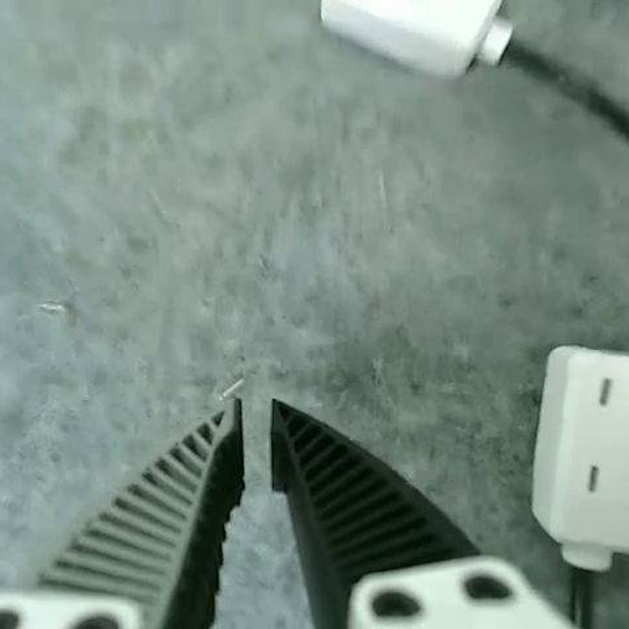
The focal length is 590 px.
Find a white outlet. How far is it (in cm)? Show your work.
Pixel: (617, 452)
Edges: (593, 569), (623, 354)
Apparent size = √((623 - 593)² + (569 - 354)²) = 217 px
True size ≈ 5.1 cm
Distance = focal length · true size / apparent size = 590 · 5.1 / 217 = 13.9 cm
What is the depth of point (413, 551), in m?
0.08
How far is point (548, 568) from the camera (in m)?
0.15
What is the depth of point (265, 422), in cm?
15.6
